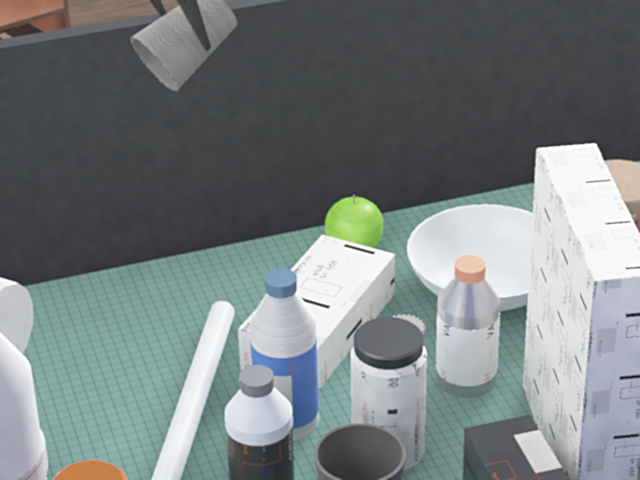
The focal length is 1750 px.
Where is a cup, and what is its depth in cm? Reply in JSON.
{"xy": [181, 43], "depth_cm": 175.5}
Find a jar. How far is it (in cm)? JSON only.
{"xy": [391, 381], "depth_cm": 156.1}
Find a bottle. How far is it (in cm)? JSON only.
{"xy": [288, 347], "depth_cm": 160.6}
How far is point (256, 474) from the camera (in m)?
1.56
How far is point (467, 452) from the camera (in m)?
1.58
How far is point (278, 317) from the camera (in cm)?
160.1
